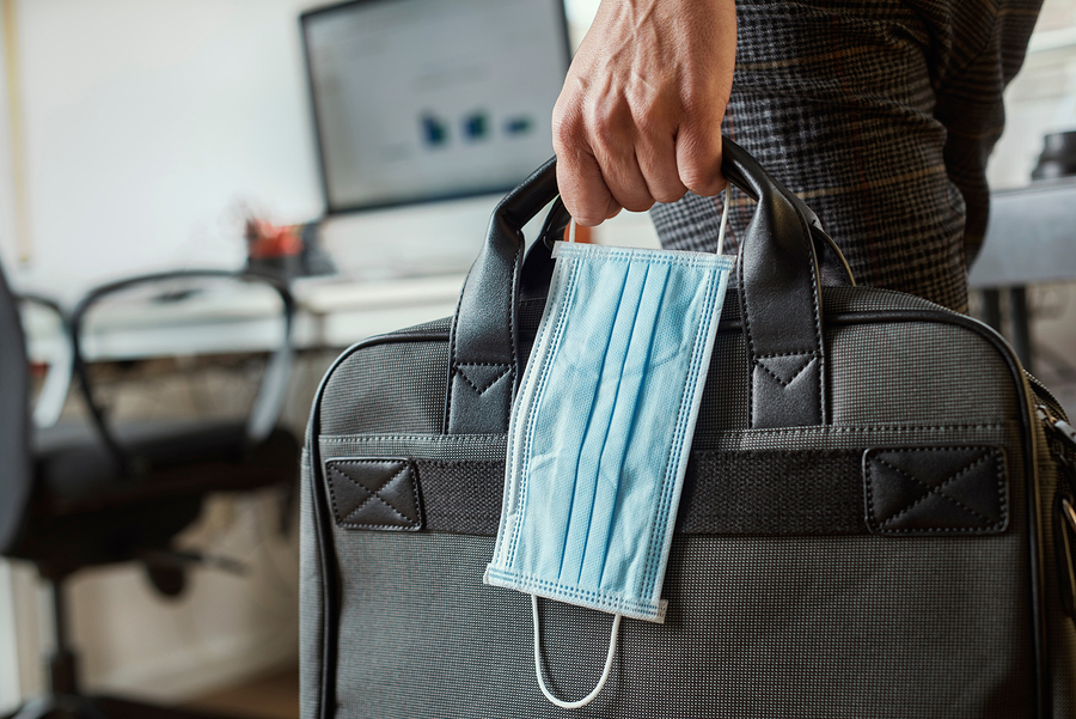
1. Determine the physical width of the bag handle pair. (in m)
Somewhere near 0.192 m.
2. Let me know whether the mask ear loop at (604, 671) exceeds 0.02 m in width. (yes/no)
Yes.
3. Can you measure the mask ear loop at (604, 671) to the blue surgical mask at (606, 430) in m?
I get 0.120 m.
4. Find the distance between the mask ear loop at (604, 671) and the camera. (in m)
Estimated at 0.573 m.
